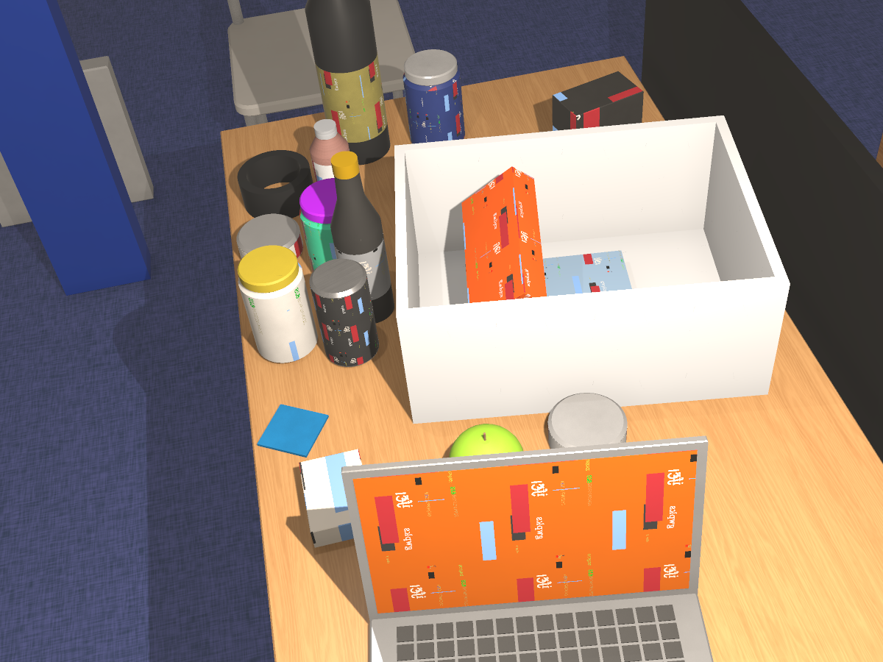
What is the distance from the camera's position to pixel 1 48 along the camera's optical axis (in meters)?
2.252

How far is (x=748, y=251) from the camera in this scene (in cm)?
118.6

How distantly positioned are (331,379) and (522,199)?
0.311 m

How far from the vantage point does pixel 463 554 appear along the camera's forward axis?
3.232 ft

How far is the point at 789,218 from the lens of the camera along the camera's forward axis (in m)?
1.313

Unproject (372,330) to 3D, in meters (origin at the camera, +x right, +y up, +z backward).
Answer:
(-0.081, 0.000, -1.267)

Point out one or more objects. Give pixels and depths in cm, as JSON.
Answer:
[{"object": "can", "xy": [270, 234], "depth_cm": 142.1}]

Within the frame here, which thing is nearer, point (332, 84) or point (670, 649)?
point (670, 649)

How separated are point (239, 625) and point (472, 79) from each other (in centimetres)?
189.5

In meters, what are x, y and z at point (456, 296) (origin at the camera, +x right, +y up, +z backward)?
(0.019, 0.044, -1.354)

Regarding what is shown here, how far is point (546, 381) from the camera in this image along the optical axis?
1.174 metres

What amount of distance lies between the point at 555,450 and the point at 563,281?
17.05 inches

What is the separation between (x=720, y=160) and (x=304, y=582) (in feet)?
2.253

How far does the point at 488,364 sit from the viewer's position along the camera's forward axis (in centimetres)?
115.1

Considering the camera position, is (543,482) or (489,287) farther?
(489,287)

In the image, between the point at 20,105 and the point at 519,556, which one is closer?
the point at 519,556

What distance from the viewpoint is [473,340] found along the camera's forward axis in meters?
1.124

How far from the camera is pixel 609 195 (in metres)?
1.359
